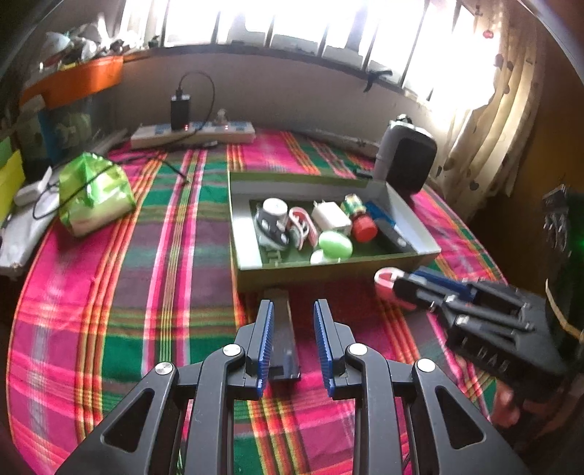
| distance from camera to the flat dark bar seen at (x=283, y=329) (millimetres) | 157 |
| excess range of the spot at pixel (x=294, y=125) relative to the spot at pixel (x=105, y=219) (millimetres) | 358 |
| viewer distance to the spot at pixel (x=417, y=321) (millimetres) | 199 |
